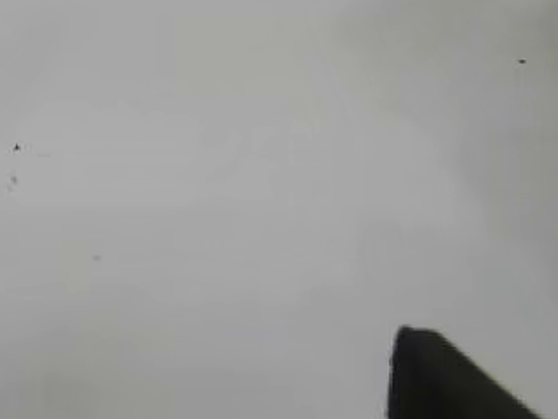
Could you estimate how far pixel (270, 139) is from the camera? 43.8 centimeters
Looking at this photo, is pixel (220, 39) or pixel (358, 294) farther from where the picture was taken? pixel (220, 39)
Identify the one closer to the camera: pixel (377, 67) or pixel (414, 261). pixel (414, 261)
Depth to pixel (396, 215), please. 41.9 centimeters
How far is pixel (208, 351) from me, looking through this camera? 37.6 centimeters
